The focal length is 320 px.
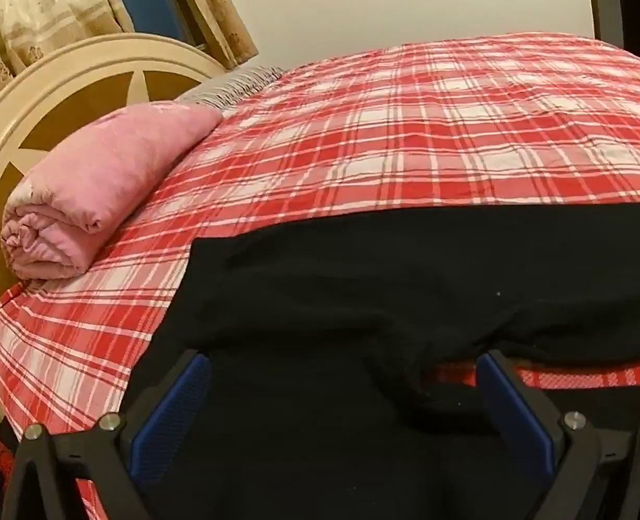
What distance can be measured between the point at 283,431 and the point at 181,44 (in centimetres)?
157.7

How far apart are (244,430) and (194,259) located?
0.645 ft

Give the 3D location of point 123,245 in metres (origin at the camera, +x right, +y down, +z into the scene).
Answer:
(-0.321, -0.024, 0.448)

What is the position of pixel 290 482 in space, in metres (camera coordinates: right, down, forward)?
(-0.018, 0.120, 0.142)

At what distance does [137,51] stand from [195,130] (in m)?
0.713

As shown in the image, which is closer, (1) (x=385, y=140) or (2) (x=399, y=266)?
(2) (x=399, y=266)

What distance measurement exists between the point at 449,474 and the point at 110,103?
1.278 meters

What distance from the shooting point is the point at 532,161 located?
0.926 ft

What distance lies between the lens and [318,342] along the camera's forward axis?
19.9 cm

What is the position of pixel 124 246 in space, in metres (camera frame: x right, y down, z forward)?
(-0.315, -0.021, 0.444)

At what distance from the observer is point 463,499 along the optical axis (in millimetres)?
106

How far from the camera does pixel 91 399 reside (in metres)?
0.246

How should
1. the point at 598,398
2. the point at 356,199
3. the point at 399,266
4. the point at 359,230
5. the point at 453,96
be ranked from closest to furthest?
the point at 598,398 < the point at 399,266 < the point at 359,230 < the point at 356,199 < the point at 453,96

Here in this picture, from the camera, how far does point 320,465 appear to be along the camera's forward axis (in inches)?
5.67

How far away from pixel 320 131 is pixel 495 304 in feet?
1.338

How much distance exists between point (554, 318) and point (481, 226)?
0.106m

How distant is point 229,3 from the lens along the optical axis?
4.081 ft

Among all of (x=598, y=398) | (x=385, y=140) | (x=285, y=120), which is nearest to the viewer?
(x=598, y=398)

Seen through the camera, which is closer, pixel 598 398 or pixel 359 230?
pixel 598 398

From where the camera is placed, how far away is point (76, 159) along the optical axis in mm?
428

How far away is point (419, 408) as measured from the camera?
14.3 cm

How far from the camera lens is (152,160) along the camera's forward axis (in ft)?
1.793
